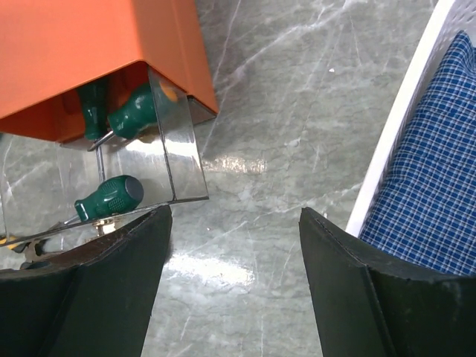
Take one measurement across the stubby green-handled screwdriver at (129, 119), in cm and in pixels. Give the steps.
True span: about 2.6 cm
Edges: (119, 108), (140, 131)
Span in pixels = sqrt((140 - 119)^2 + (131 - 108)^2) = 31 px
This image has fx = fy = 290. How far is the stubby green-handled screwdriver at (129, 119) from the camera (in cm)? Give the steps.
Distance from the camera = focal length * true span / span in pixels = 290 * 2.6 / 31 = 24.3 cm
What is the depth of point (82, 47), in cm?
21.4
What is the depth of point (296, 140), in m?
0.31
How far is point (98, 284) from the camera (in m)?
0.08
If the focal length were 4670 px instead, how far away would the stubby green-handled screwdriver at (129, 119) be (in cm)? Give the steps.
Distance from the camera = focal length * true span / span in pixels = 4670 * 2.6 / 31 = 391.7 cm
